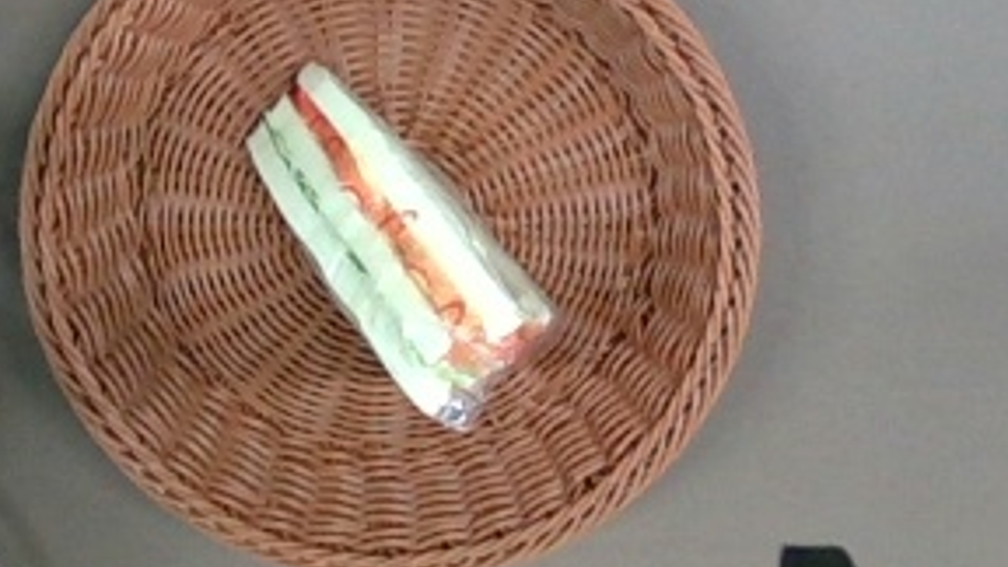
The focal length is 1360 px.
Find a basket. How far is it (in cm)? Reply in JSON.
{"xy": [386, 218], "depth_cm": 50.0}
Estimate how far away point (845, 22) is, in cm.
57.8
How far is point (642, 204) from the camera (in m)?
0.576
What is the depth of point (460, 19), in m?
0.559
